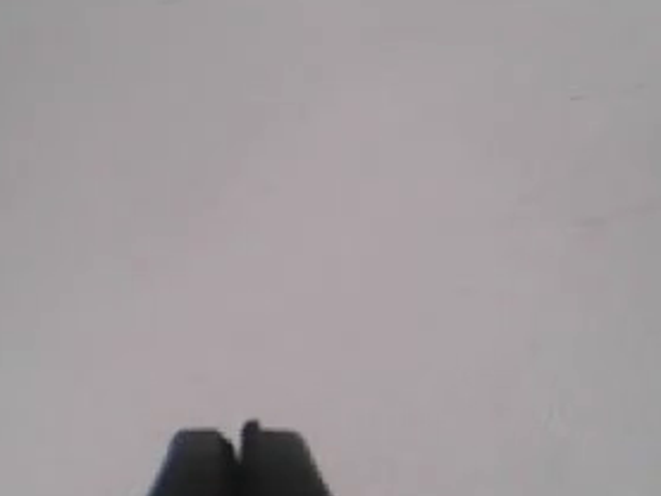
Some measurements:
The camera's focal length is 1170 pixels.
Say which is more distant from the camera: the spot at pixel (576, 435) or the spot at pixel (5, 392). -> the spot at pixel (5, 392)
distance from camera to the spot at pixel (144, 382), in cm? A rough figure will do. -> about 37 cm
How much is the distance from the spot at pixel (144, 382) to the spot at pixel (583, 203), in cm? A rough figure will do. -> about 15 cm
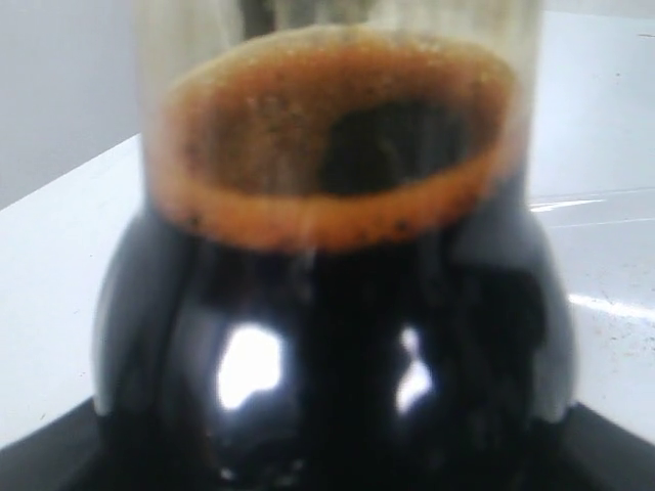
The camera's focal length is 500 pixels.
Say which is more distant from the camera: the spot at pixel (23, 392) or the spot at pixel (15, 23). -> the spot at pixel (15, 23)
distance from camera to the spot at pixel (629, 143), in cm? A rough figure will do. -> about 37 cm
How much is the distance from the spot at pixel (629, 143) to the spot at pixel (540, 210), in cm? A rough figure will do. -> about 11 cm
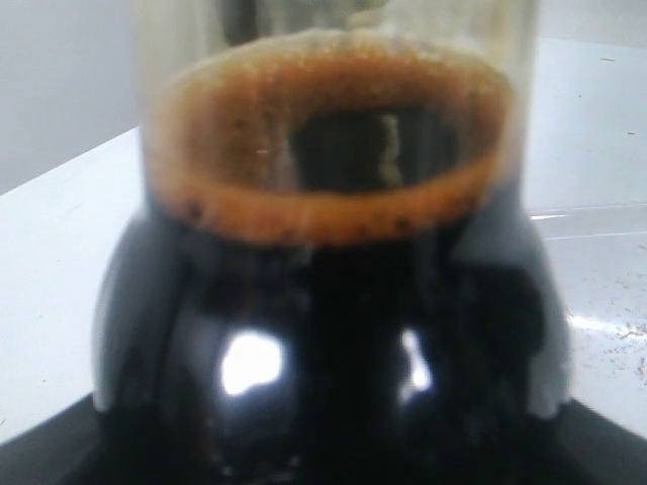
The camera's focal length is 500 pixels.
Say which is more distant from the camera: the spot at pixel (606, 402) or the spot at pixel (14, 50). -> the spot at pixel (14, 50)
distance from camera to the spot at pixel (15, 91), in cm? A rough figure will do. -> about 39 cm
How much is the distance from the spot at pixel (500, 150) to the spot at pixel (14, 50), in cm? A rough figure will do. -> about 39 cm
